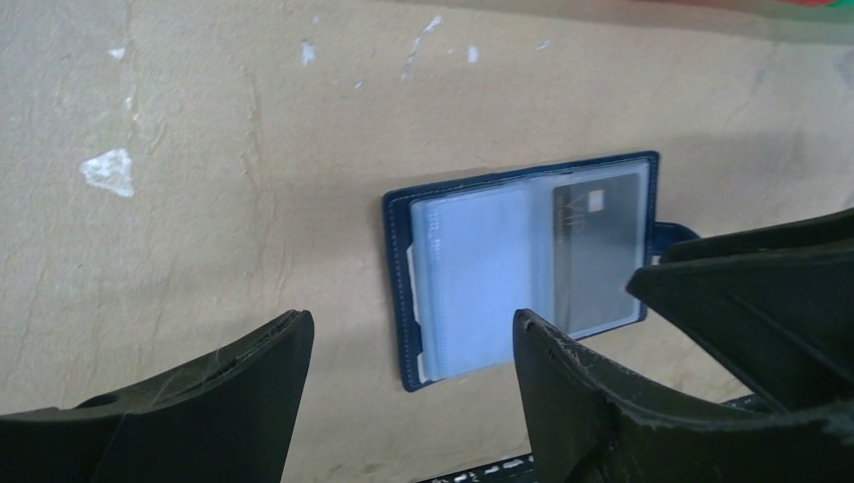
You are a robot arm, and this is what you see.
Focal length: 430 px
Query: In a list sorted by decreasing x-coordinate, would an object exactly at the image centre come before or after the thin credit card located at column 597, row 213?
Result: after
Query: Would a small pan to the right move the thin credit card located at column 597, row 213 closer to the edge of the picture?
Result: no
